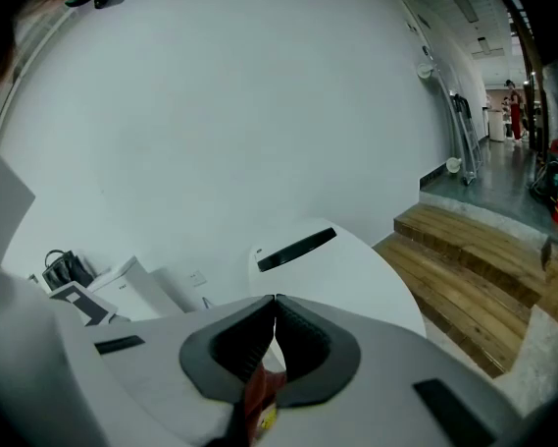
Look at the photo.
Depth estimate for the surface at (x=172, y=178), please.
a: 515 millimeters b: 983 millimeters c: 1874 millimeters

a

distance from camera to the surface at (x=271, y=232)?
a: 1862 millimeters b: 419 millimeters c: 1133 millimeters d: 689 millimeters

d

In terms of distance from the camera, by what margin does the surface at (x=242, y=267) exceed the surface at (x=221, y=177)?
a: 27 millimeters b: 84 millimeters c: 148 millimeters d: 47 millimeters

c

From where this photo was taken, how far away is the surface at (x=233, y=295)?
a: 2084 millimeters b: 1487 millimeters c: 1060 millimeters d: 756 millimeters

d

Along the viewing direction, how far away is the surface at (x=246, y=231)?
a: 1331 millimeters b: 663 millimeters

b

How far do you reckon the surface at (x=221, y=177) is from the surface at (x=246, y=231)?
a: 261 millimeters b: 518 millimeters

a

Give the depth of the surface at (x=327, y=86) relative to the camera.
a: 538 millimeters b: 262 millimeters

a

